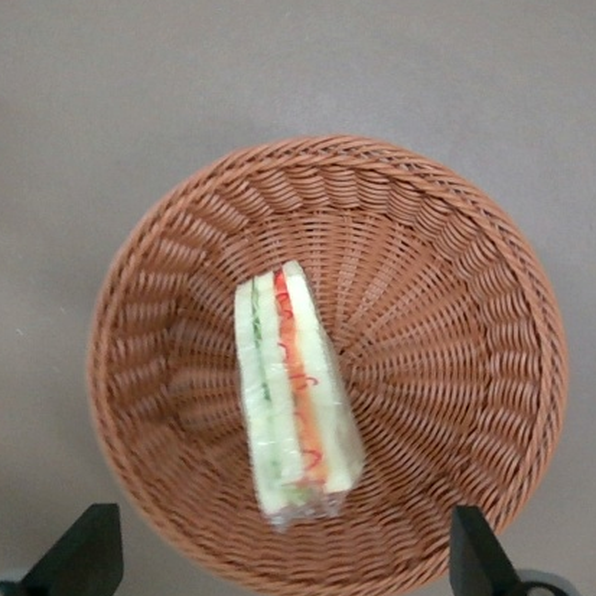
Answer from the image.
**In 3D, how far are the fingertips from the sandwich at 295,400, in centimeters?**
13.6 cm

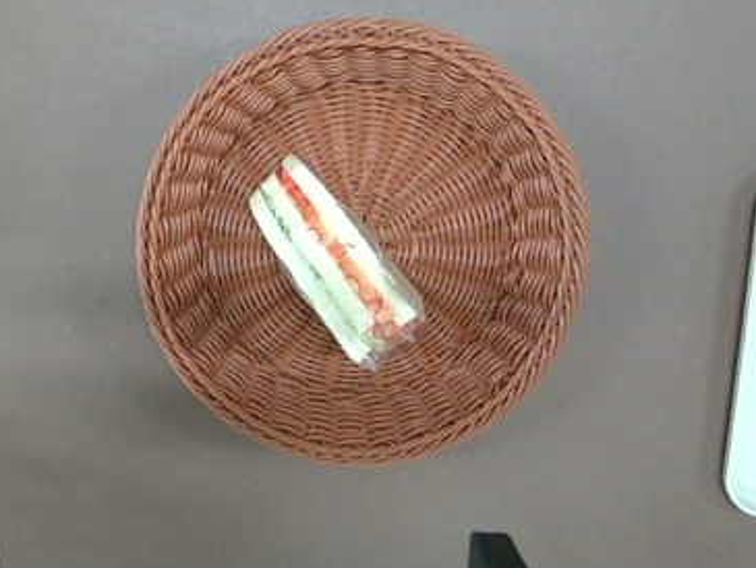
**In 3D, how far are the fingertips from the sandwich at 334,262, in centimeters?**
33.2 cm

